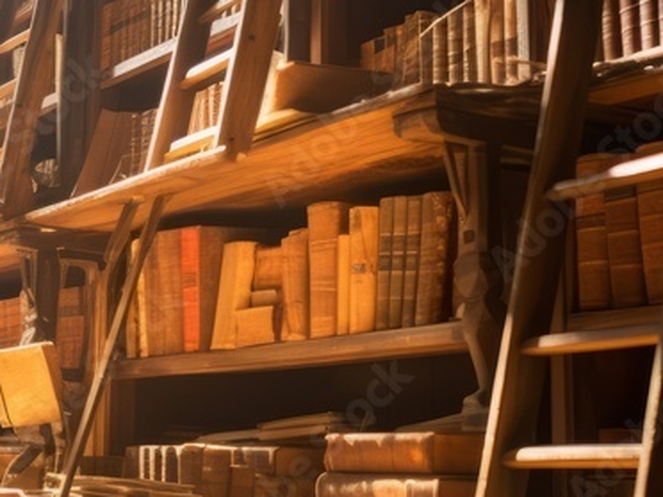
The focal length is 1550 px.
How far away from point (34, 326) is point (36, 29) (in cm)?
105

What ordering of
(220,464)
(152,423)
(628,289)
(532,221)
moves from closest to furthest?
(532,221)
(628,289)
(220,464)
(152,423)

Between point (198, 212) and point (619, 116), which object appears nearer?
point (619, 116)

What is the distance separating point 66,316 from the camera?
5355mm

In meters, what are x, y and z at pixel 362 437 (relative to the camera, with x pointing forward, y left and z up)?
(3.78, -0.07, -0.45)

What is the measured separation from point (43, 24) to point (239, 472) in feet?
6.32

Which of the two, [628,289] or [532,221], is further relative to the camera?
[628,289]

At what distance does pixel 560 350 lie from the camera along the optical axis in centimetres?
289

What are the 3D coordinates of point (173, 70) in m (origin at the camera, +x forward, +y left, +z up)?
(4.30, 0.44, 0.50)

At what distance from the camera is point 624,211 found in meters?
3.55

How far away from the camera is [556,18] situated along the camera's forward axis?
3166mm

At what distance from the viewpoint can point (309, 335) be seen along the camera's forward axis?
425 cm

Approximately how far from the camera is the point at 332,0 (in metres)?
4.52

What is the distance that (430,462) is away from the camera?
140 inches

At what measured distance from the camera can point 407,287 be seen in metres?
3.96

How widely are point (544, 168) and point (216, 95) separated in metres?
1.91

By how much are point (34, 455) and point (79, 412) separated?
0.42 meters

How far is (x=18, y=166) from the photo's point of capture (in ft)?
16.4

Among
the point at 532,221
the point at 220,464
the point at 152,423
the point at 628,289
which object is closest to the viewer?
the point at 532,221

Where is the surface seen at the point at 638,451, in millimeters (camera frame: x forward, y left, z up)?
(2614, -494, -327)

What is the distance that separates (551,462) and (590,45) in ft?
2.88

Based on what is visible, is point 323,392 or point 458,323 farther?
point 323,392

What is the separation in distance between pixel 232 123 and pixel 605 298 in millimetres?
992
